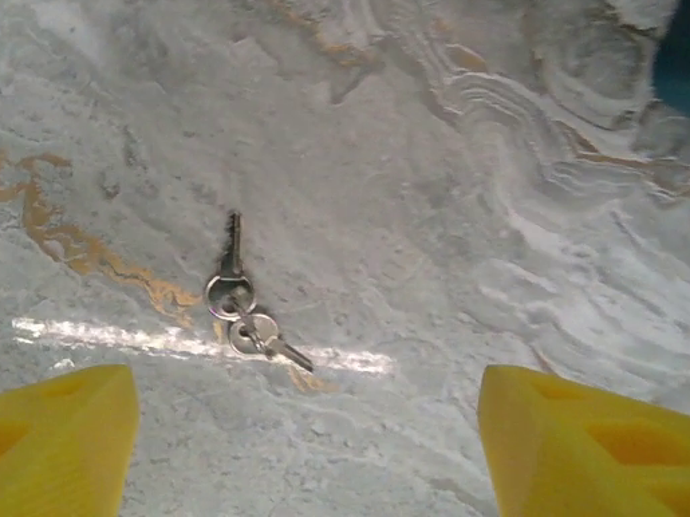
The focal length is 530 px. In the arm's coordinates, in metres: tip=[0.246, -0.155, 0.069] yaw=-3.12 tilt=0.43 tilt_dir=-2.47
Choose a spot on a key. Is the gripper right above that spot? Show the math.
Key: at (264, 326)
Where the gripper would land: (230, 280)
Gap right in the image ≈ 0.010 m
Gap up in the image ≈ -0.015 m
Image right, in the arm's axes = (cos(yaw), sin(yaw)) = (cos(-3.12), sin(-3.12)) = (-1.000, -0.022)
Image up, in the arm's axes = (-sin(yaw), cos(yaw)) = (0.022, -1.000)
Move = gap right * image right + gap up * image up = 0.010 * (-1.000, -0.022) + (-0.015) * (0.022, -1.000) = (-0.010, 0.015) m
Target = tip + move = (0.246, -0.155) + (-0.010, 0.015) = (0.236, -0.140) m
Distance to move = sqrt((-0.010)^2 + 0.015^2) = 0.018 m
Lined up (within 0.02 m)? 0.018 < 0.02, so yes
